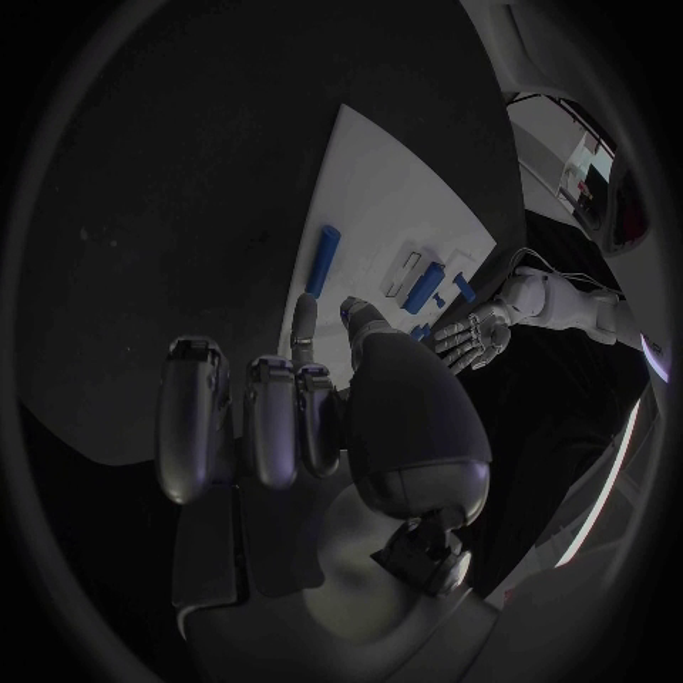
Q1. how far away is the surface at (363, 258) from the slim bar @ (326, 256)
Answer in millimetres. Say it as you would aloud.
A1. forty-nine millimetres

Q2. the camera and the slim bar @ (326, 256) less than 200 millimetres apart? Reply YES or NO.
A2. YES

Q3. what is distance of the surface at (363, 258) to the camera
Answer in millimetres. Say it as you would aloud.
A3. one hundred sixty-six millimetres

Q4. From the camera's point of view, is the surface at (389, 184) more than 70 millimetres away? Reply YES or NO.
A4. YES

Q5. Say whether the surface at (265, 160) is located less than 60 millimetres from the camera that shot this. Reply YES or NO.
A5. NO

Q6. Give the depth of the surface at (245, 154) relative to the camera. Answer in millimetres. Say it as you would aloud.
A6. seventy-six millimetres

Q7. Camera distance of the surface at (276, 333)? Answer in millimetres. Say it as you would aloud.
A7. two hundred one millimetres

Q8. Please give distance of the surface at (389, 184) from the surface at (382, 298). Answer in millimetres. Say it as you would aloud.
A8. one hundred fourteen millimetres

